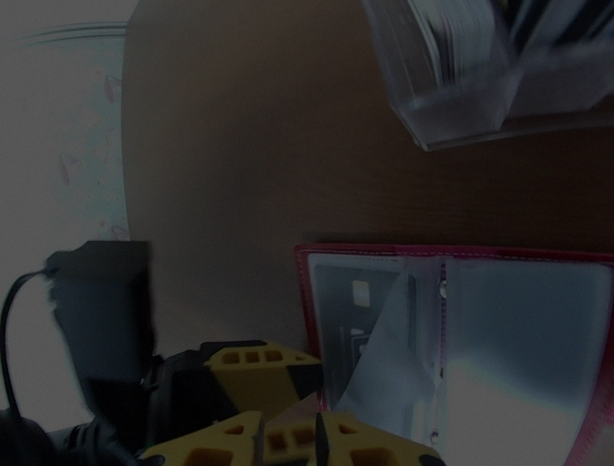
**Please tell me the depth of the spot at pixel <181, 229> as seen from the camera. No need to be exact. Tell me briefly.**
The spot at pixel <181, 229> sits about 12 inches away.

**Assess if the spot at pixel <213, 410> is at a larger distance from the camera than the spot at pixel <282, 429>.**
yes

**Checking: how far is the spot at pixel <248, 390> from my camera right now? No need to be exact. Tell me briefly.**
6 inches.

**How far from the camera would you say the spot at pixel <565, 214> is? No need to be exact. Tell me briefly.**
It's about 3 inches away.

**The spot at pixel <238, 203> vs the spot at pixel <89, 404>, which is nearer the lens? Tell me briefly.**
The spot at pixel <89, 404> is closer to the camera.

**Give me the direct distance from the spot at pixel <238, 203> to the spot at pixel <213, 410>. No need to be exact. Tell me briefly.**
Estimated: 5 inches.

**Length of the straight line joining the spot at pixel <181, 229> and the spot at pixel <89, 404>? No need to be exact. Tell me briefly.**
Roughly 9 inches.

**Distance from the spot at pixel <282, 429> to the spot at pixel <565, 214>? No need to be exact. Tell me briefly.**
~5 inches

